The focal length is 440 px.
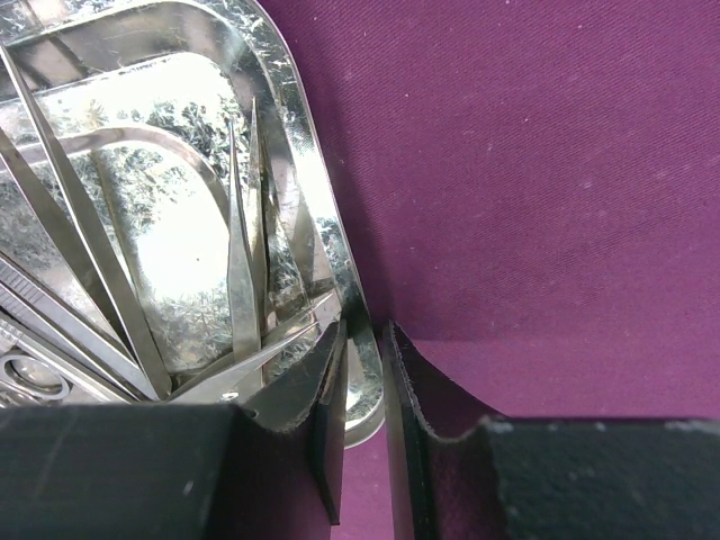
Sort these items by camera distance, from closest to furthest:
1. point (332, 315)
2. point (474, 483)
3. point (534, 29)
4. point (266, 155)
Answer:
point (474, 483)
point (534, 29)
point (266, 155)
point (332, 315)

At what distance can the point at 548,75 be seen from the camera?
10.5 cm

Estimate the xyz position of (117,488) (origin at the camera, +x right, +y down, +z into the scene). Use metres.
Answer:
(-0.017, 0.014, 0.030)

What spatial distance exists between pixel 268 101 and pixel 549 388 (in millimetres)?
132

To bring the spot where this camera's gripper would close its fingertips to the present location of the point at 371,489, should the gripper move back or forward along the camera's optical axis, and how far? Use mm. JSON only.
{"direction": "forward", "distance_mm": 52}

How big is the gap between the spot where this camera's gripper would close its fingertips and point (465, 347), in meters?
0.04

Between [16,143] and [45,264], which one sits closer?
[16,143]

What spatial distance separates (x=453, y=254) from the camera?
134mm

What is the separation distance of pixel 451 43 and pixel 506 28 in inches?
0.50

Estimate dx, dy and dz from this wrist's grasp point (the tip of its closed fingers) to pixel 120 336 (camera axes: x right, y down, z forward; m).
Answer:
(-0.088, 0.004, 0.010)

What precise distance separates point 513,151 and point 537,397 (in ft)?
0.30

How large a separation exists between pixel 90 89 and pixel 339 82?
68mm

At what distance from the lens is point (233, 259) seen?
0.442ft

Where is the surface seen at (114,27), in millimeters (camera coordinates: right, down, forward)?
(-63, -61, 108)

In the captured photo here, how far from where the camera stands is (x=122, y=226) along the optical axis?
0.454 feet

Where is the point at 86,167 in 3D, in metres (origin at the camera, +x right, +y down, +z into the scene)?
(-0.084, -0.033, 0.130)

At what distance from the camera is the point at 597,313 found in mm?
139

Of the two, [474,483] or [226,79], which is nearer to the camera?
[474,483]

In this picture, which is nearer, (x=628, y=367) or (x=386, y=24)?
(x=386, y=24)

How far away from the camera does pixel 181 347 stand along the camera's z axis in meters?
0.16

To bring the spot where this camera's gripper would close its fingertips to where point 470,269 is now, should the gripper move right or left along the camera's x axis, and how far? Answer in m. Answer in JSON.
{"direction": "right", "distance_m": 0.033}

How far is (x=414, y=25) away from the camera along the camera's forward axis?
0.10 meters

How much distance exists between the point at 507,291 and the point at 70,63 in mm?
138

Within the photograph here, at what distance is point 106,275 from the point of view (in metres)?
0.14

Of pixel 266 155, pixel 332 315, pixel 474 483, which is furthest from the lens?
pixel 332 315

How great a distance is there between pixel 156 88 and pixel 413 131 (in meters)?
0.07

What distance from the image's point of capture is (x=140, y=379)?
0.559 ft
